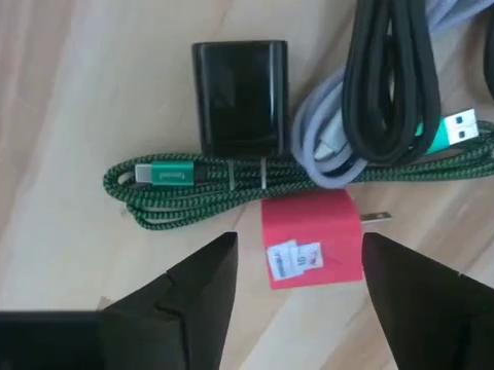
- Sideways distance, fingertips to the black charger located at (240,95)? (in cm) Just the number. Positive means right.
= -2.1
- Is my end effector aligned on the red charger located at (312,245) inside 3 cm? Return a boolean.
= True
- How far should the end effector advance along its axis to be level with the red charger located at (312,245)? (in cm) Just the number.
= 2.2
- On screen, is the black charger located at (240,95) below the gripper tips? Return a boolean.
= False
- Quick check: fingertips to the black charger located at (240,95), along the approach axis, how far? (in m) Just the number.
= 0.022
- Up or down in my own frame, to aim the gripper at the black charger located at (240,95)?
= up
